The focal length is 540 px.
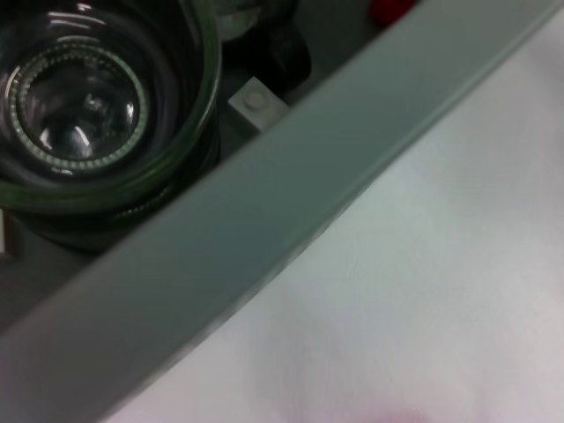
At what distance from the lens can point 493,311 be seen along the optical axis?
211 mm

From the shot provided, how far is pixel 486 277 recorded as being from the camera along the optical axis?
21.4 centimetres

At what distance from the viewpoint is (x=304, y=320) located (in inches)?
8.01

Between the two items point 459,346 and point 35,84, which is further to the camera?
point 459,346

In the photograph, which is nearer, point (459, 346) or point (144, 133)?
point (144, 133)

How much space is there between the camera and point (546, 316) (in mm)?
212

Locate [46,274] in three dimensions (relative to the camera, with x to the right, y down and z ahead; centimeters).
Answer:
(-8.3, 2.1, 19.5)

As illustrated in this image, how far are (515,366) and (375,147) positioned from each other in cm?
18.3

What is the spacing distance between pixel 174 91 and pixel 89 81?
2.9 cm

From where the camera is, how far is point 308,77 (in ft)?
0.729

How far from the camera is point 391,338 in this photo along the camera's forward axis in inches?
8.06

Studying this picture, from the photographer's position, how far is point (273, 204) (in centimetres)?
5.2

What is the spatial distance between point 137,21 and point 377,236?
0.386 feet

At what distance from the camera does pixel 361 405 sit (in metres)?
0.198

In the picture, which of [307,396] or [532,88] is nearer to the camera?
[307,396]

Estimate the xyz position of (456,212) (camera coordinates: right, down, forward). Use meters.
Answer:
(0.073, -0.001, 0.220)

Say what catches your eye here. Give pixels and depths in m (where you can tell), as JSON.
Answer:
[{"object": "pale studded brick", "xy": [257, 103], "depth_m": 0.206}, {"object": "glass teacup", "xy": [84, 106]}]

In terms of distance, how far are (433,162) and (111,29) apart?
13.4 centimetres
